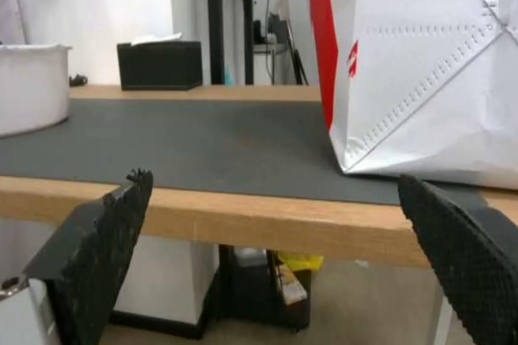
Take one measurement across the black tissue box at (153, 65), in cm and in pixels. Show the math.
Physical span ~ 22.3 cm
Edge pixels: (119, 65), (202, 65)
Apparent span = 202 - 119 = 83 px
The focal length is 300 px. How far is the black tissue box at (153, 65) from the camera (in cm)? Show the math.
Depth = focal length * physical span / apparent span = 300 * 22.3 / 83 = 80.6 cm
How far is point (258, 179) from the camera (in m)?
0.26
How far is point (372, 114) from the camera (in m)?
0.24
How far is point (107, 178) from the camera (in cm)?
28.3
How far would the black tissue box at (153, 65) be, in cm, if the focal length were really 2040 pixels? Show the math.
Depth = focal length * physical span / apparent span = 2040 * 22.3 / 83 = 548.1 cm
